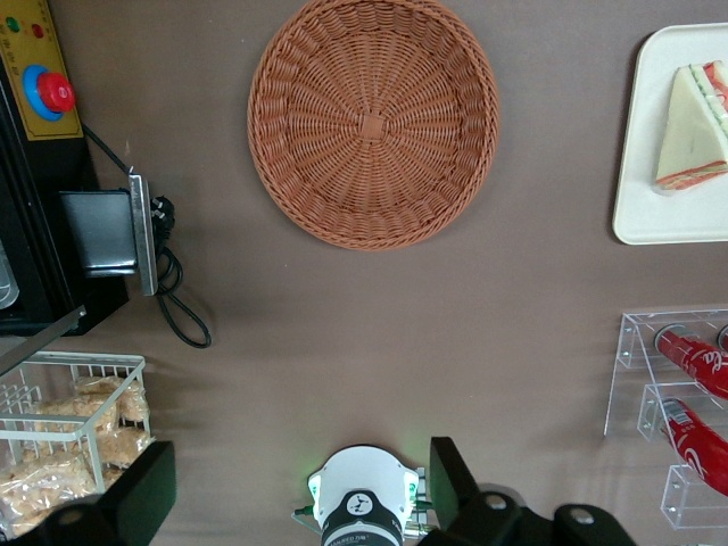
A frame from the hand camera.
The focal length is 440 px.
What depth does the camera see the cream tray at pixel column 681, row 216 at? Answer in inches.
=> That's 23.3in.
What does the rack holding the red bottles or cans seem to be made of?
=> It seems to be made of clear plastic, such as acrylic.
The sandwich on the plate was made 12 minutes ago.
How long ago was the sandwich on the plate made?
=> 12 minutes ago
Length of the straight line joining the sandwich at pixel column 692, row 113 and the round reddish-brown basket at pixel column 373, row 121? Answer in inches.
=> Just about 15.2in.
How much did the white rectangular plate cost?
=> The photo can't show what the plate cost.
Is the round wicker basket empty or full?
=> Empty
